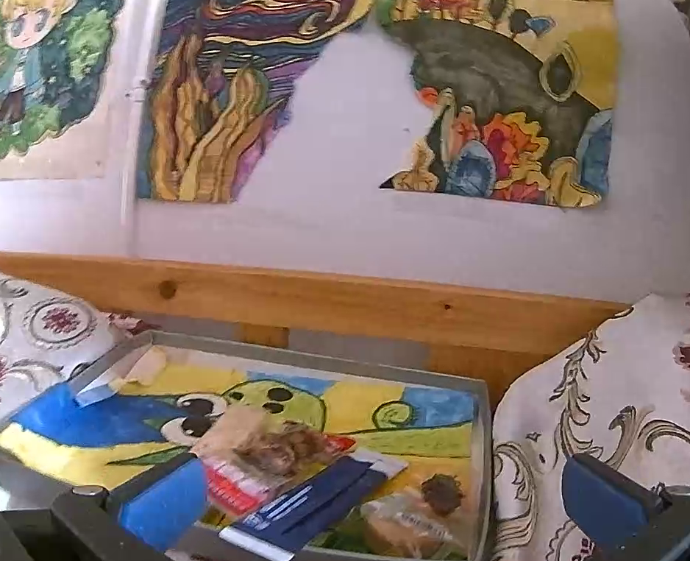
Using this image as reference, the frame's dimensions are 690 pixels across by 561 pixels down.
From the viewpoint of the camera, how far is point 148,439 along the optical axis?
432 millimetres

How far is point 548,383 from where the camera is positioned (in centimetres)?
40.5

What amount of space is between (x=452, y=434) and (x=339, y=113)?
1.160 feet

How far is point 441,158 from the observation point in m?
0.57

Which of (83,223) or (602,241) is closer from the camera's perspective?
(602,241)

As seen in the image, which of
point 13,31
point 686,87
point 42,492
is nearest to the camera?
point 42,492

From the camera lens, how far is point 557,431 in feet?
1.20

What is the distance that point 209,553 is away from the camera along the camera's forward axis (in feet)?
0.98

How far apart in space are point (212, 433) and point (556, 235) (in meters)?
0.40

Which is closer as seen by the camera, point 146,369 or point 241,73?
point 146,369

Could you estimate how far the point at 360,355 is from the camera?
538 mm

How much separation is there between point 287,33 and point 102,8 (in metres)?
0.27

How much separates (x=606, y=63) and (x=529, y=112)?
0.11m

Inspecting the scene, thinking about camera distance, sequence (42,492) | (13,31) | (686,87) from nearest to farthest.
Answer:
(42,492), (686,87), (13,31)

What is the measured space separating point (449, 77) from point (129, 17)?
0.41 meters

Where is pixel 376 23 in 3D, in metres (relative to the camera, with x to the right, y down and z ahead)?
(0.031, -0.284, 0.562)

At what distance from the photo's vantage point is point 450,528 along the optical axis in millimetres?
295

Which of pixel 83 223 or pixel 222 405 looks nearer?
pixel 222 405

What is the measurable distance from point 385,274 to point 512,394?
8.46 inches

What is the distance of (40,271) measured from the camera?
58.8cm

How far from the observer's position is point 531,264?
56.3cm

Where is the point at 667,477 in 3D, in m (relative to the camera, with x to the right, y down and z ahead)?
(0.180, 0.108, 0.255)

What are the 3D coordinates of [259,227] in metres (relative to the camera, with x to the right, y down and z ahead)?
(-0.096, -0.060, 0.611)
